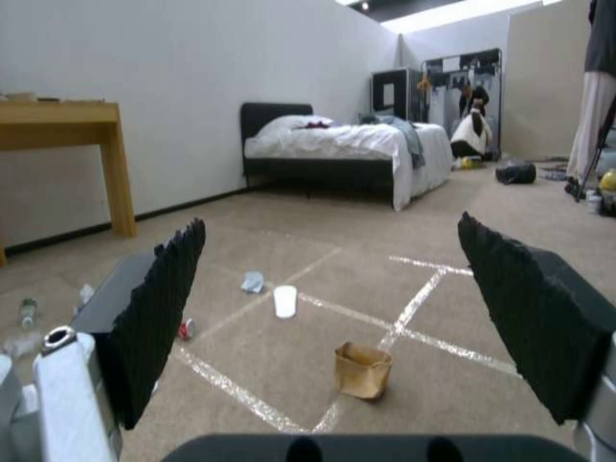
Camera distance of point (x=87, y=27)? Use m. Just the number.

2.545

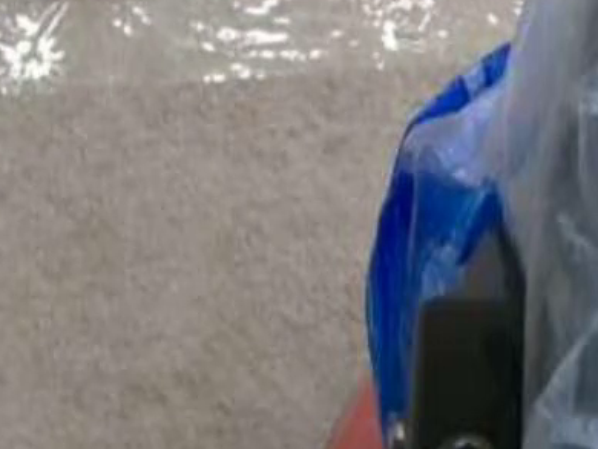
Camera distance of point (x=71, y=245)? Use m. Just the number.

0.402

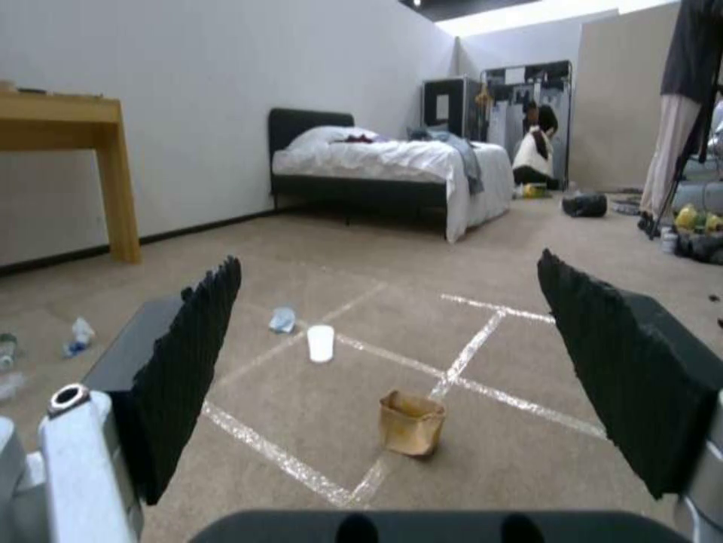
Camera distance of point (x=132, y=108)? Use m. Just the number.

2.743

